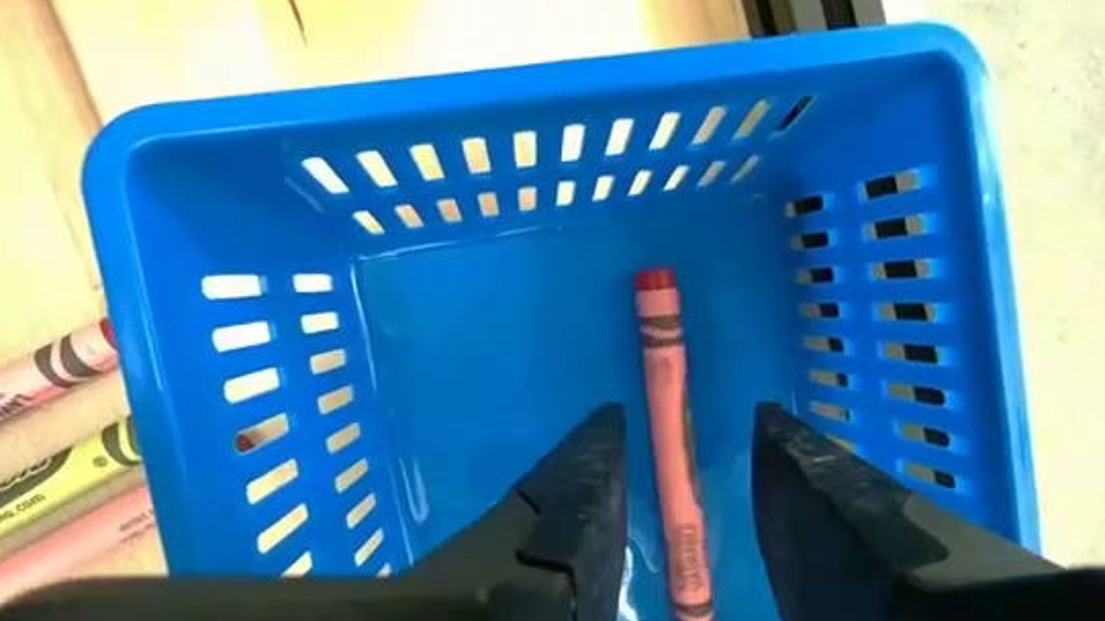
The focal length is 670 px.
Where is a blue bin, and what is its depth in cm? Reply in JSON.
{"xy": [378, 240], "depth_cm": 12.4}
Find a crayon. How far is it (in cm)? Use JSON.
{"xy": [78, 356], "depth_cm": 11.8}
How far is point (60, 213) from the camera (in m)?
0.122
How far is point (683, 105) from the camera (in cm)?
9.1
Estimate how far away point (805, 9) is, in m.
0.126
